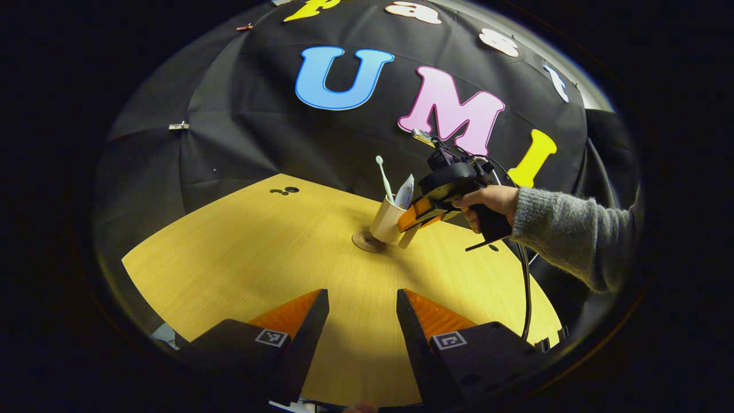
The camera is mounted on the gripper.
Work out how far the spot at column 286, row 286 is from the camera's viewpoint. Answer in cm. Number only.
26.2

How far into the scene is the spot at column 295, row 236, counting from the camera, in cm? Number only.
39.8

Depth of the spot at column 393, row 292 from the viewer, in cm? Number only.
31.9

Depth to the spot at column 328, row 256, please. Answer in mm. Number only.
371

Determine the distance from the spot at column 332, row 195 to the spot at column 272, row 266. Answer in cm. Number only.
44.2

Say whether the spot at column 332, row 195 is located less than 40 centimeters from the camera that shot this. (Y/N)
N

